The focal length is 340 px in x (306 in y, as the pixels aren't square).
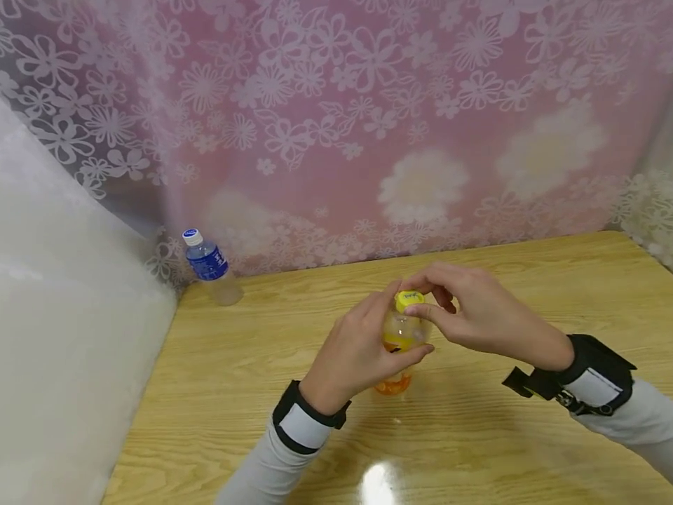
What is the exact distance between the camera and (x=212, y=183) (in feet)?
1.96

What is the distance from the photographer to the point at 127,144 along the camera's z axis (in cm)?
52.1

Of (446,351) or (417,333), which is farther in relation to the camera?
(446,351)

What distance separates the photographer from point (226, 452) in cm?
51.3

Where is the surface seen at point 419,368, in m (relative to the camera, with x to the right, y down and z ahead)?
(0.143, 0.222, 0.584)

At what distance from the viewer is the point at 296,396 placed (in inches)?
14.37

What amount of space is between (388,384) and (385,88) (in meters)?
0.47

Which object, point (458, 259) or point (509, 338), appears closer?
point (509, 338)

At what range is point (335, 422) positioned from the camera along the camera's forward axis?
36.6 cm

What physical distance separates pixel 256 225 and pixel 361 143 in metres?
0.28

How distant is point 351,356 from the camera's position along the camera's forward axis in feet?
1.22

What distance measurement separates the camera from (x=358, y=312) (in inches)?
15.40

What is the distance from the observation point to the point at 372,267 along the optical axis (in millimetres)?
766

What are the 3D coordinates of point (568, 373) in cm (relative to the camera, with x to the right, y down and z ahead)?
(20.0, 11.5, 29.5)

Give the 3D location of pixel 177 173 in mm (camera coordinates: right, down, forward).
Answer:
(-268, -148, 562)

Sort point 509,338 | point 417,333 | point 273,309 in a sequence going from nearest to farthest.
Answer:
point 509,338
point 417,333
point 273,309

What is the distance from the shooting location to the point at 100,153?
506 millimetres

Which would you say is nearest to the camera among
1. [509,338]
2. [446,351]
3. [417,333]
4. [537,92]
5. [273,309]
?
[509,338]

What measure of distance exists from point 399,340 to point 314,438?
148 mm

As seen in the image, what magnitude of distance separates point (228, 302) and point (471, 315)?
1.865 feet

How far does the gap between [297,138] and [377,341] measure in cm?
37.4

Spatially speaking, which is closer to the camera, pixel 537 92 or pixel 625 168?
pixel 537 92

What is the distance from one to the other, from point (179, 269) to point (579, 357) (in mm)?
737
